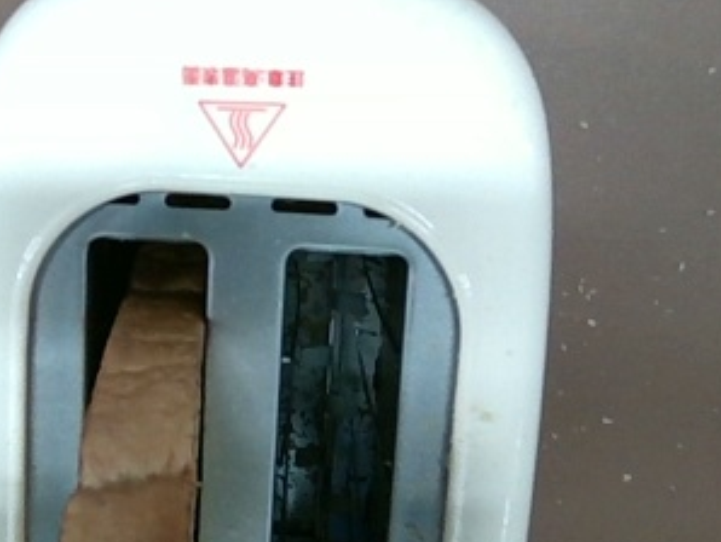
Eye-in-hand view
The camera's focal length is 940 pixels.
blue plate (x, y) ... Not in view.
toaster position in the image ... column 252, row 187
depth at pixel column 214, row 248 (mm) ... 193
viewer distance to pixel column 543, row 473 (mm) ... 376
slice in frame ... Y.
